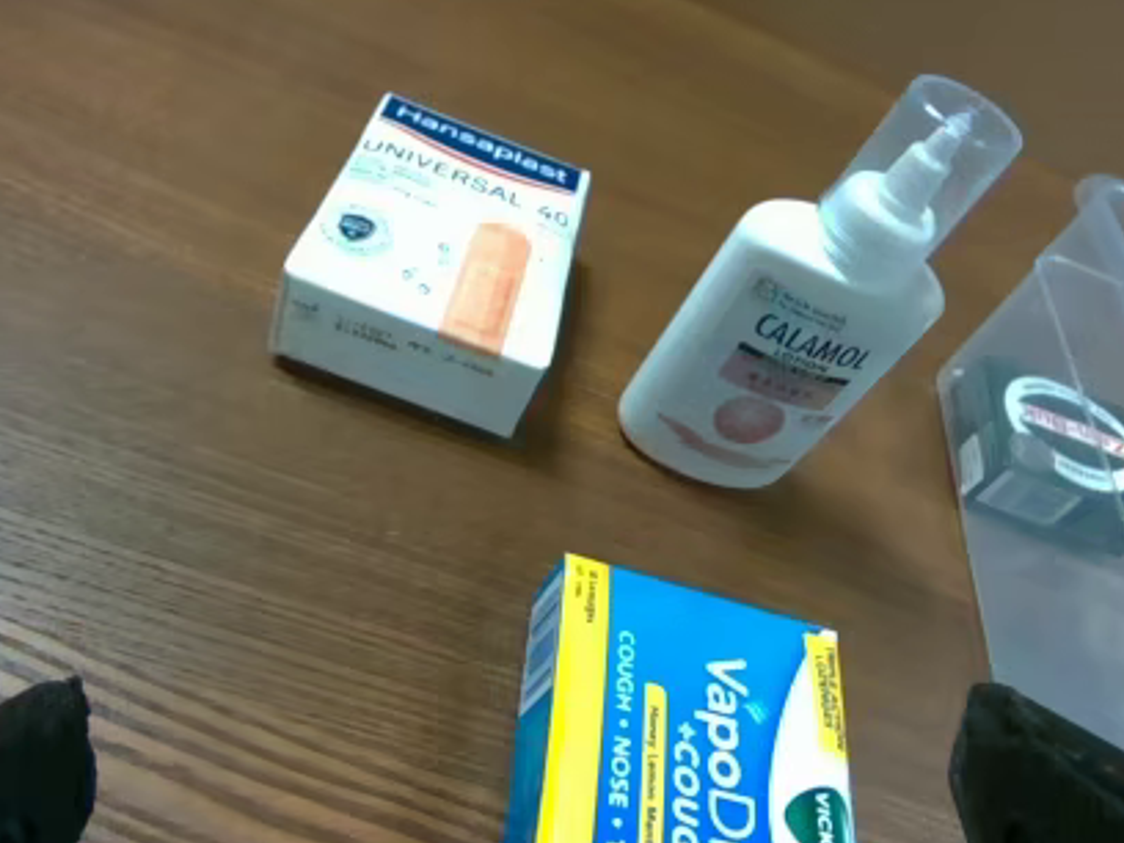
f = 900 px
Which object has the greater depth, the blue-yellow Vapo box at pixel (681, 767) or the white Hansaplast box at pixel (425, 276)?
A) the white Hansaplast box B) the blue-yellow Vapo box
A
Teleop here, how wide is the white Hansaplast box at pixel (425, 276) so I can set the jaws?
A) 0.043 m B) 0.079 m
B
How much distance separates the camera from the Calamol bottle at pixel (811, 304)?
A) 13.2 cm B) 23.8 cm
B
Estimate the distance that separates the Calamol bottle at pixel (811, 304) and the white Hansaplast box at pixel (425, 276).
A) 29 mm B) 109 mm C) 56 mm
B
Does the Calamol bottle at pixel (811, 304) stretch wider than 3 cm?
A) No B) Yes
B
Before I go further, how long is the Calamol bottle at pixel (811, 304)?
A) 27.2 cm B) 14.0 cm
B
